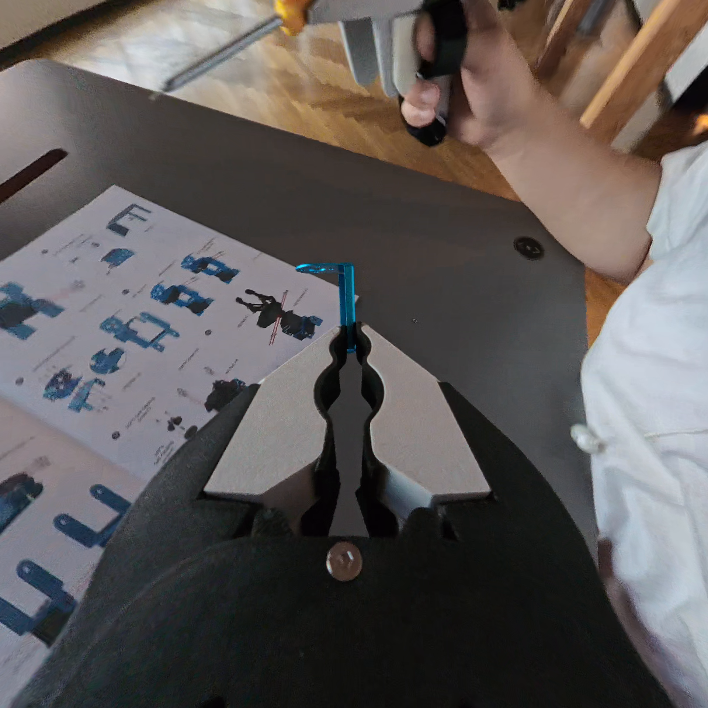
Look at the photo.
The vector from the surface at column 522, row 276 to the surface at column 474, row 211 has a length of 4 in.
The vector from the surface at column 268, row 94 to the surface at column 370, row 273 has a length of 119 in.
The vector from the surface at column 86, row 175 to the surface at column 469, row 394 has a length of 18 in.
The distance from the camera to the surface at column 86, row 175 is 12 in.
